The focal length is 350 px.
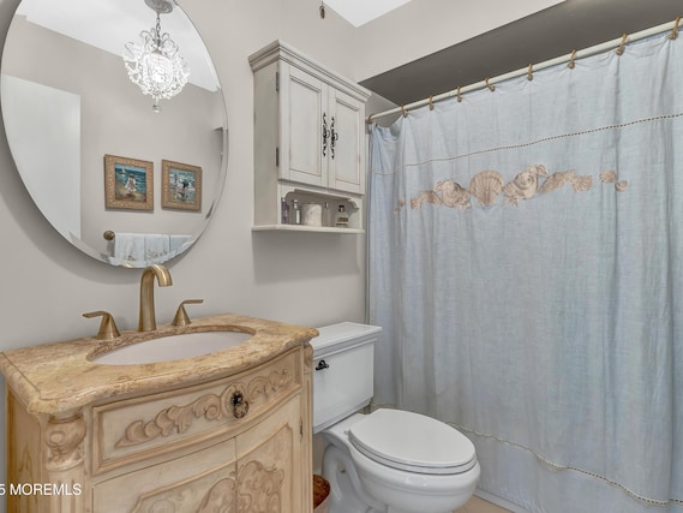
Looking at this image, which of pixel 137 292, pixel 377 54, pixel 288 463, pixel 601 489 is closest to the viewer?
pixel 288 463

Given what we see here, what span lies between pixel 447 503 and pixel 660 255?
1.18m

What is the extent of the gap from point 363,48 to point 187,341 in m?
1.80

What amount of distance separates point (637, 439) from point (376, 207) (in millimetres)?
1550

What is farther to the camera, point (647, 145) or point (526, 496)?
point (526, 496)

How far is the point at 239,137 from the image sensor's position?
1419 mm

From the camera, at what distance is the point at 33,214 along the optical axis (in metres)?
0.96

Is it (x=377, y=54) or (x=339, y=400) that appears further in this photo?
(x=377, y=54)

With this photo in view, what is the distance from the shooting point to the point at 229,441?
2.58 ft

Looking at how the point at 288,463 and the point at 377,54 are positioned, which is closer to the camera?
the point at 288,463

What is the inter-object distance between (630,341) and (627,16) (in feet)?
4.41

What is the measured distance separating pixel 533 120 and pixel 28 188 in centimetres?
184

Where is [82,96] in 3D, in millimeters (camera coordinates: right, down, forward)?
(-746, -460, 1018)

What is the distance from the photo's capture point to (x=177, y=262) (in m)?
1.24

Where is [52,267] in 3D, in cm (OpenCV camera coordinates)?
(-81, 3, 100)

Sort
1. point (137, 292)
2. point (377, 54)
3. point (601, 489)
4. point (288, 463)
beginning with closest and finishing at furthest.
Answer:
point (288, 463)
point (137, 292)
point (601, 489)
point (377, 54)

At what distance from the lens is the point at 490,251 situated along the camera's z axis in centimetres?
168

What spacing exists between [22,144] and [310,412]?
3.52ft

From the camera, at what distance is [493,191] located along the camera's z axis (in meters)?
1.66

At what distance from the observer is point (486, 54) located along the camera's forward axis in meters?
1.75

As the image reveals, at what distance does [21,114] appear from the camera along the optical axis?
3.03 feet

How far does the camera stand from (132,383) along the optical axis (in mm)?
629

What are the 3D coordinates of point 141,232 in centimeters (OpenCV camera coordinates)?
(-65, -8, 114)
